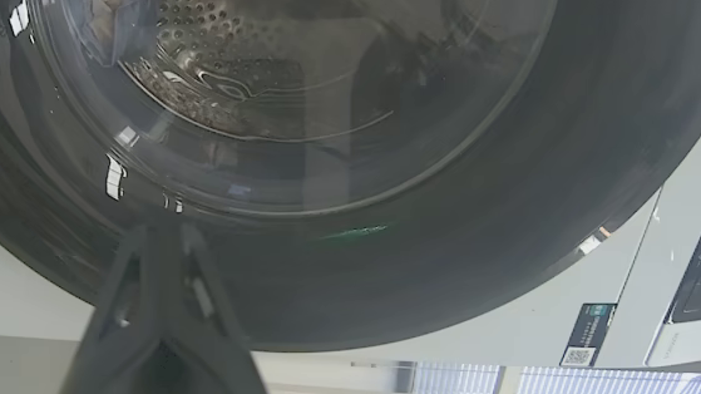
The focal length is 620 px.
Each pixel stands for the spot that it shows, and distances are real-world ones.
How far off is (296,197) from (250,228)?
1.43 inches

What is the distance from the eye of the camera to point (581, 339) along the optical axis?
482 millimetres

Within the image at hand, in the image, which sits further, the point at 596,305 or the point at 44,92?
the point at 596,305

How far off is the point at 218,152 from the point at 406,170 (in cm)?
12.1

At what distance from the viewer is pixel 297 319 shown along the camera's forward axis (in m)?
0.412

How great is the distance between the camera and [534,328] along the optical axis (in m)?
0.481

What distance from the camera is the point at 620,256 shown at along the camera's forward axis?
1.457 ft

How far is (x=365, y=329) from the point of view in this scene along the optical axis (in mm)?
419

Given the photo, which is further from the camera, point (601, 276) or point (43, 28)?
point (601, 276)

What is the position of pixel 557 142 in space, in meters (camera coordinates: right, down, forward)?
(0.106, -0.030, 0.363)

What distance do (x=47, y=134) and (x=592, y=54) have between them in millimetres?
302

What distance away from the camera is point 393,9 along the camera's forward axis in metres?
0.364

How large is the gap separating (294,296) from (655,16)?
0.802 feet

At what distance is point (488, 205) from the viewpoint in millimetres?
388

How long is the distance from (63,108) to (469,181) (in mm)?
249

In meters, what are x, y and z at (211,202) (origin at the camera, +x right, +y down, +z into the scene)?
(-0.090, 0.005, 0.402)

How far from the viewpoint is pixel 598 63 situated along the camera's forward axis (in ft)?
1.108

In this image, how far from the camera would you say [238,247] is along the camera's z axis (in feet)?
1.319

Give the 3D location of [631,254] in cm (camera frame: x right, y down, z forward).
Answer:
(17.0, 3.4, 44.5)

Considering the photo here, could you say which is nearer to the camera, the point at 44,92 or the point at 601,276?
the point at 44,92

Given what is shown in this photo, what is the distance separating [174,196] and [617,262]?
0.929ft
